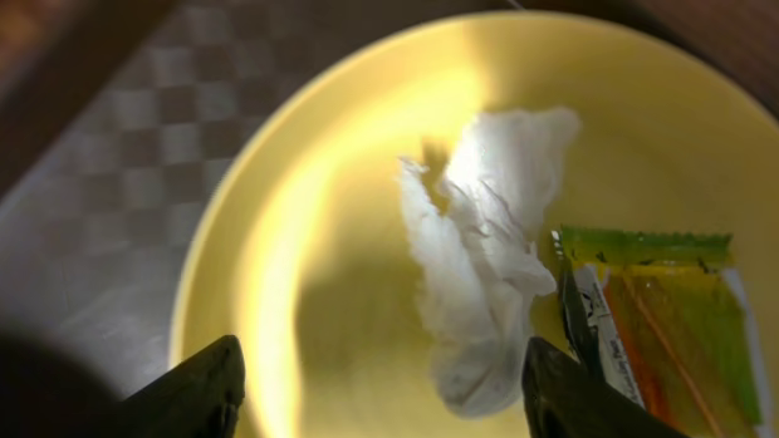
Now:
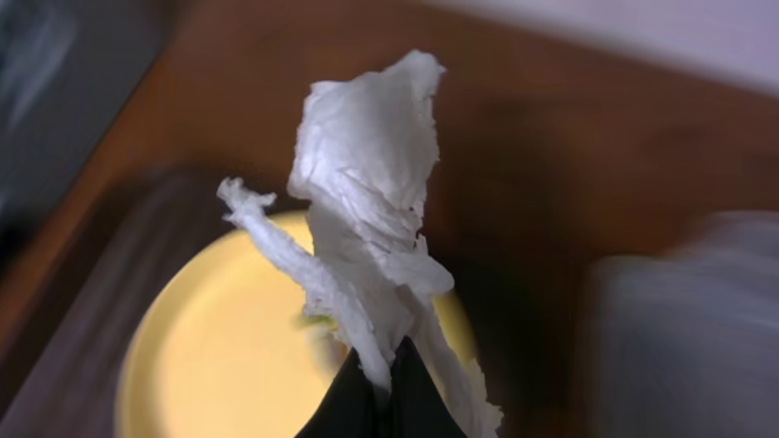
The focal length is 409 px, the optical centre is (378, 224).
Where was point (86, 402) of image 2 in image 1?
[128, 256]
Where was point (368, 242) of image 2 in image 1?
moved
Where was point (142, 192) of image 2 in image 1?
out of view
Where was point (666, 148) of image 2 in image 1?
out of view
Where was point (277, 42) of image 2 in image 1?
out of view
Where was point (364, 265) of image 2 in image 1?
moved
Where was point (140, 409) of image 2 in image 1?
[218, 309]
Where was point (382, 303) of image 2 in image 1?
on the gripper
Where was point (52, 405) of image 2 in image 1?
[73, 242]
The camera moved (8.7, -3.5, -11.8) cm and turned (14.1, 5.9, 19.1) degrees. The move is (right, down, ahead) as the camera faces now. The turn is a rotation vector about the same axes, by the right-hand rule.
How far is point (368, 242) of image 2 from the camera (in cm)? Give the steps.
Match in image 1: it moved, so can't triangulate
Estimated depth ≈ 9.6 cm
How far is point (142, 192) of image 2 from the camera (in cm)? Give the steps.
Match in image 1: out of view, so can't triangulate
Estimated depth ≈ 27.2 cm
